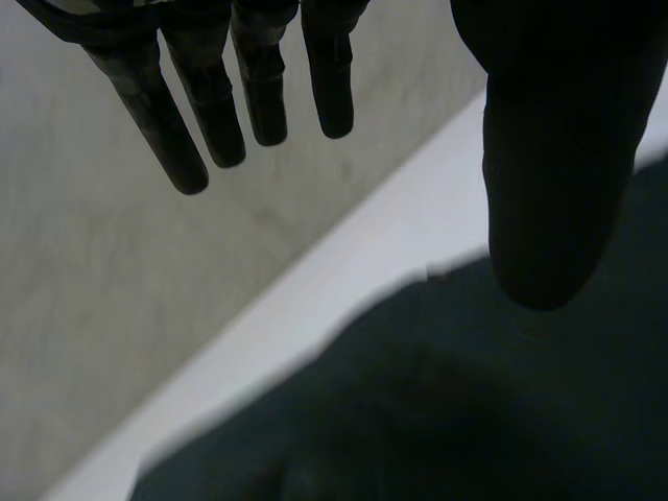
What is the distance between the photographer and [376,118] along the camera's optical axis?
2.663 feet

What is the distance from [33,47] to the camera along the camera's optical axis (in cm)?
57.0

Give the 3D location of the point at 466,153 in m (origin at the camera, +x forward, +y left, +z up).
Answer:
(0.670, -0.215, 0.164)

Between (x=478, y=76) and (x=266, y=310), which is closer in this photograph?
(x=266, y=310)

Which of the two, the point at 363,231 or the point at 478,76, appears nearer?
the point at 363,231

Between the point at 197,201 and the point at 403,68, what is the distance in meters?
0.491

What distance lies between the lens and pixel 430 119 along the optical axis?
0.868 m

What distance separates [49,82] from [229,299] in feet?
1.364

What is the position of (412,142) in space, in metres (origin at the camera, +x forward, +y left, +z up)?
(0.853, -0.162, 0.232)

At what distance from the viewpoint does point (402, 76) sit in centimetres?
83.0

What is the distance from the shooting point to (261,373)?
1.663 ft

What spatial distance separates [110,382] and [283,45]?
63.6 centimetres

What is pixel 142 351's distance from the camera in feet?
2.168

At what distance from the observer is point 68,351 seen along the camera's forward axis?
0.616m

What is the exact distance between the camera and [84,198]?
610 millimetres

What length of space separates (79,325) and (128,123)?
318 mm

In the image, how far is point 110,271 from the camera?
0.633m

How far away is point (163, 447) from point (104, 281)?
0.272m

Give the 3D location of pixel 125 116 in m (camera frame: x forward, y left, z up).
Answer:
(0.625, 0.322, 0.212)

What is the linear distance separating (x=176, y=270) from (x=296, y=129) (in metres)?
0.325
